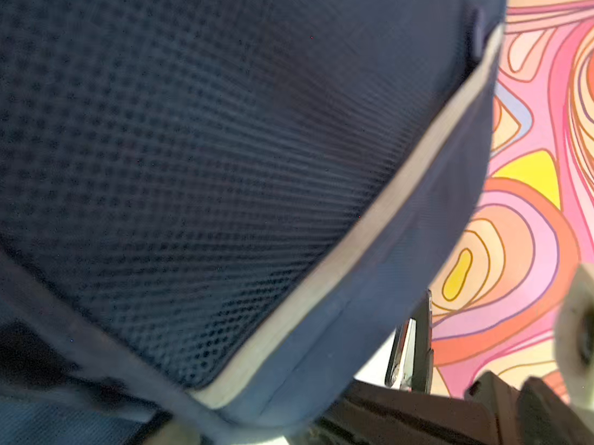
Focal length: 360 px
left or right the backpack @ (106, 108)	left
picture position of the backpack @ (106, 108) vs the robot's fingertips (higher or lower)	higher
